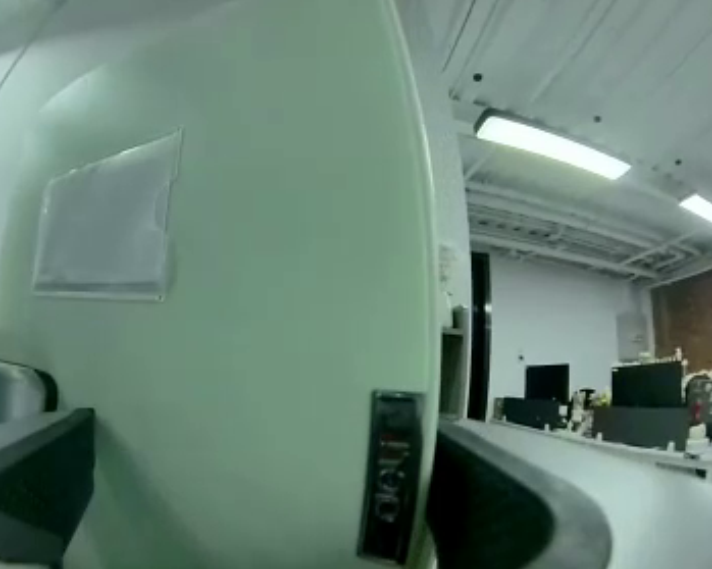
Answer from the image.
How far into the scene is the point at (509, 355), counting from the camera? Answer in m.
4.06 m
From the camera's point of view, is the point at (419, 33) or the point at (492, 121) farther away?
The point at (492, 121)
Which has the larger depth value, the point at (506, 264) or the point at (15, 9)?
The point at (506, 264)
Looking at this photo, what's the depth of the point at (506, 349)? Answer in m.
4.07 m
